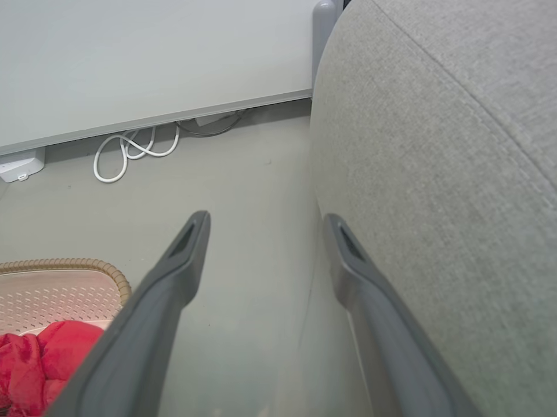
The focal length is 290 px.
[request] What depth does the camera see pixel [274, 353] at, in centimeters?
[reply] The camera is 36.7 cm from pixel [274, 353].
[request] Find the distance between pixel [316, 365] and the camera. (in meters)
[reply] It's 0.357 m away.
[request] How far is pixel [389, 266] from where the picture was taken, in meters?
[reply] The camera is 0.162 m from pixel [389, 266].
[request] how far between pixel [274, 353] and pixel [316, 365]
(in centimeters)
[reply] I get 5.5 cm.
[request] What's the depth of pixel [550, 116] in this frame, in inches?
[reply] Roughly 4.1 in.
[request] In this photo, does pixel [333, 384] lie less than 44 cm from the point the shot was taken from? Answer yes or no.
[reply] Yes.
